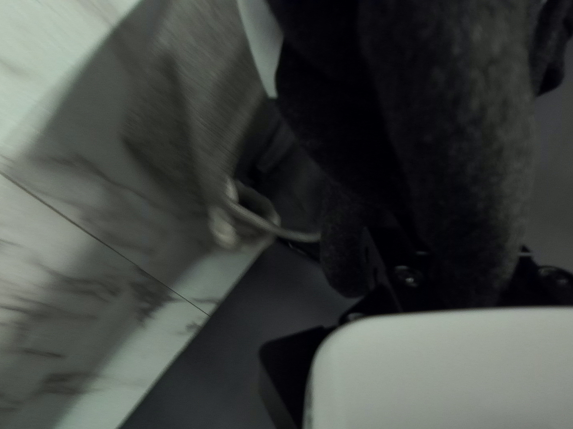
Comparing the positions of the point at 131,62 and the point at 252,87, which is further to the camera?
the point at 131,62

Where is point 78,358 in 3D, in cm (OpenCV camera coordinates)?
(-20.3, 14.0, 39.4)

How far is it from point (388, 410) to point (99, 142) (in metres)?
0.310

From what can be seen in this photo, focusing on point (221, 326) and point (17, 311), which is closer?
point (17, 311)

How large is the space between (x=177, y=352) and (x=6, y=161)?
33.1cm

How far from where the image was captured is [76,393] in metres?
0.415

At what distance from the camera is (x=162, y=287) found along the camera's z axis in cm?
44.5

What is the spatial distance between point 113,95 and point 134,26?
0.052m

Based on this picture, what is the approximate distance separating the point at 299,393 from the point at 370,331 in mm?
24

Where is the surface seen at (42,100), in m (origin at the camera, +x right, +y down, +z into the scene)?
(-0.164, -0.077, 0.271)

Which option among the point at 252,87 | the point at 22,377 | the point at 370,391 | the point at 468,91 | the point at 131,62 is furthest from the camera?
the point at 22,377

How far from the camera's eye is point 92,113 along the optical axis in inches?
11.90

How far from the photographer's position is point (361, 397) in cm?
6.8

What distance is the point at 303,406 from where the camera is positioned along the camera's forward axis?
8.7 cm

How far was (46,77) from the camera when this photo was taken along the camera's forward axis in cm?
26.7

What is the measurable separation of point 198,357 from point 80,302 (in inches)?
7.78

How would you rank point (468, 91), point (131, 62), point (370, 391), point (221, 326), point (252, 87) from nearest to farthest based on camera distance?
point (370, 391) < point (468, 91) < point (252, 87) < point (131, 62) < point (221, 326)

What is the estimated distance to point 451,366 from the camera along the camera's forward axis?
0.234ft

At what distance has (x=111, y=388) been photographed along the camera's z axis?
45.2 centimetres

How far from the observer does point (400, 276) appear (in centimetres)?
11.5

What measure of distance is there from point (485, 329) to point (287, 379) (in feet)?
0.136

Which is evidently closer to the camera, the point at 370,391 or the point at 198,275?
the point at 370,391

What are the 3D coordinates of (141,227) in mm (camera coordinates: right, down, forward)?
(-137, 12, 386)
